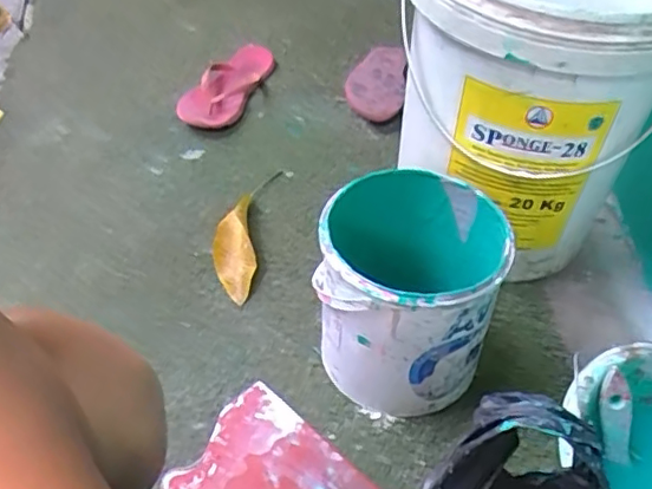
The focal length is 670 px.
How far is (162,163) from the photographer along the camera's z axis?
3.206ft

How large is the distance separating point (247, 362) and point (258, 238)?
0.616 ft

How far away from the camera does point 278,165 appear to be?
3.292ft

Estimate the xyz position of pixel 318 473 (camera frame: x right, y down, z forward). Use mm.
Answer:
(-7, 224, 654)

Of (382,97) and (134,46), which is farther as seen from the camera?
(134,46)

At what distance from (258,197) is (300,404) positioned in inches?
13.49

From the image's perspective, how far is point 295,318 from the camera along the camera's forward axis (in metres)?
0.787

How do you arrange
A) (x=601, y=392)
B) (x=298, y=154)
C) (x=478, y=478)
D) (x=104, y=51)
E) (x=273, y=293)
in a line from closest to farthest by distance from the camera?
1. (x=478, y=478)
2. (x=601, y=392)
3. (x=273, y=293)
4. (x=298, y=154)
5. (x=104, y=51)

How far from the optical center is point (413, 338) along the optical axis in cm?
60.4

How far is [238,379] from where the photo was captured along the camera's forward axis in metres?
0.730

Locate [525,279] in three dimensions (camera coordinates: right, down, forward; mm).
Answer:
(253, 44, 834)

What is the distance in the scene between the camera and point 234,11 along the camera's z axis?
1310 mm

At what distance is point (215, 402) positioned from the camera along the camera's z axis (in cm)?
71.0

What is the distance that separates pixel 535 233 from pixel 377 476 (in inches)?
12.98

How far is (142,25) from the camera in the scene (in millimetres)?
1298

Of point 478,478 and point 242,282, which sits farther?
point 242,282

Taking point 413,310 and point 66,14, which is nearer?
point 413,310

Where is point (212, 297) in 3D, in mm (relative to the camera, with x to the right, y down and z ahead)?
(-137, 63, 812)

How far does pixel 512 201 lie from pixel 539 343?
0.176 meters

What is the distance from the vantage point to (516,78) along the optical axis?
2.059ft

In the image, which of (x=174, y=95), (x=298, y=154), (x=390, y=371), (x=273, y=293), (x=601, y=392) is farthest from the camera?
(x=174, y=95)

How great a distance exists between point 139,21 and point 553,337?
3.228 ft

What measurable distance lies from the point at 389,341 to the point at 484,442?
267 millimetres
